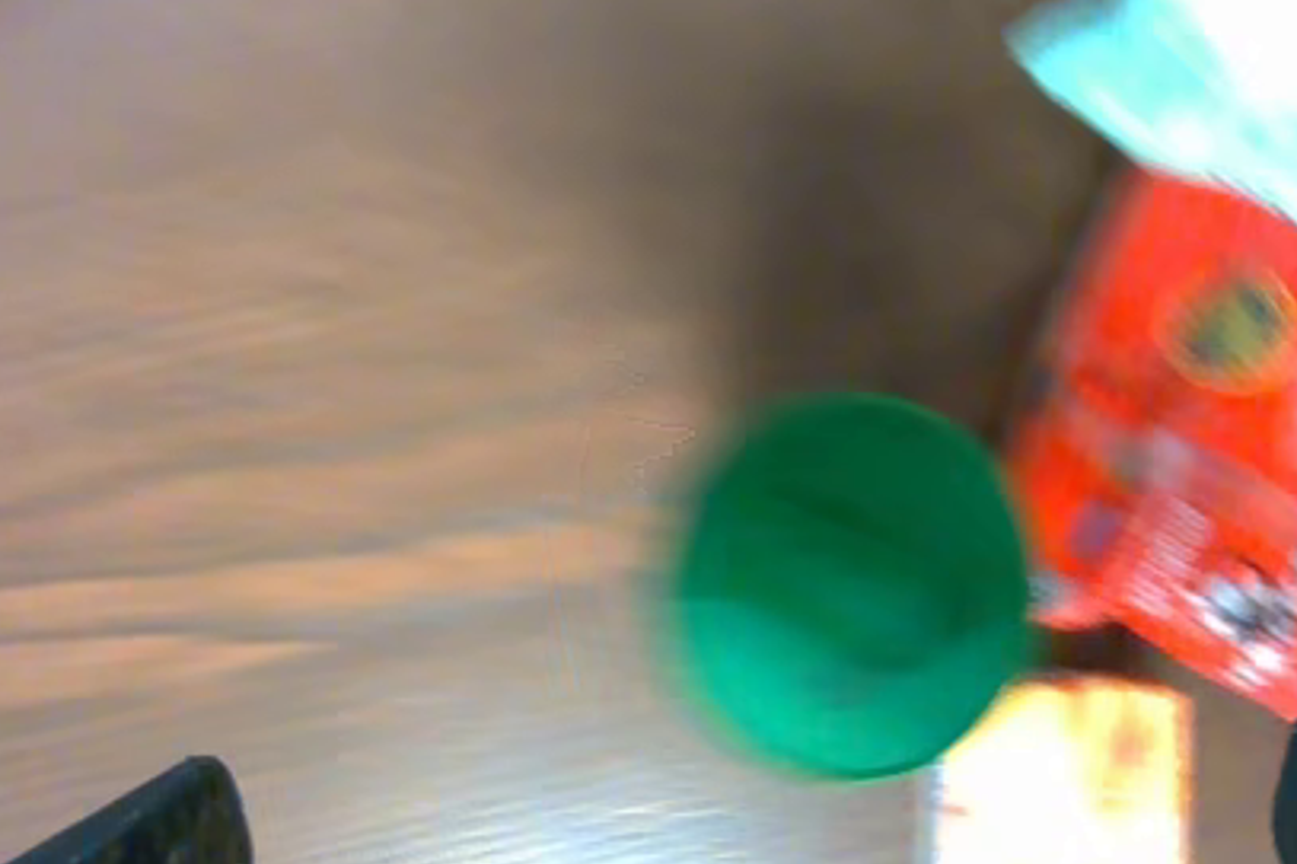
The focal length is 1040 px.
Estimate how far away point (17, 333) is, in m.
0.28
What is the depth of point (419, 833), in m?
0.26
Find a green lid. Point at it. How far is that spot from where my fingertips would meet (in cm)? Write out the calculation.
Where the fingertips would meet: pixel (734, 830), depth ≈ 9.5 cm
Green lid: pixel (855, 642), depth ≈ 17.3 cm
Ahead = object depth - fingertip depth = 17.3 - 9.5 = 7.8 cm
Right of the fingertips ≈ 2.0 cm
Down from the fingertips ≈ -0.3 cm
Total distance = √(ahead² + right² + down²) = √(7.8² + 2.0² + (-0.3)²) = 8.1 cm
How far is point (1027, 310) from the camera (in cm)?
26.4
